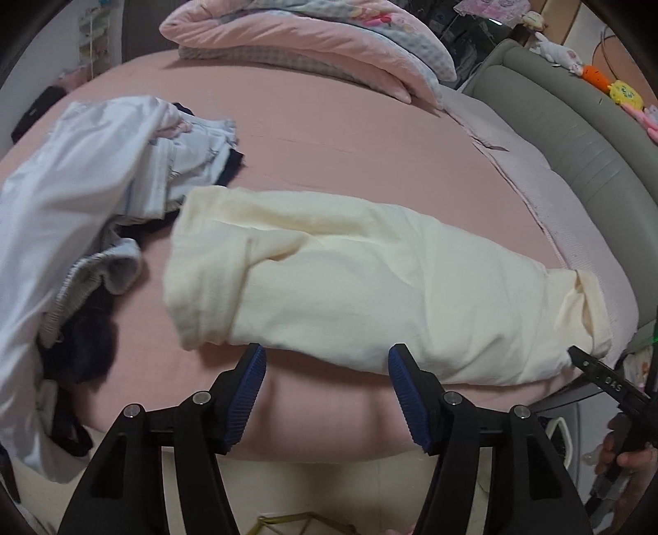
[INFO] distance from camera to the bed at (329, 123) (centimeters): 40.9
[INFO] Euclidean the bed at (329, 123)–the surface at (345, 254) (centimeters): 36.7
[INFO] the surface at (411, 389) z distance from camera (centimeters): 7.9
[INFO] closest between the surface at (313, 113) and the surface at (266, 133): surface at (266, 133)
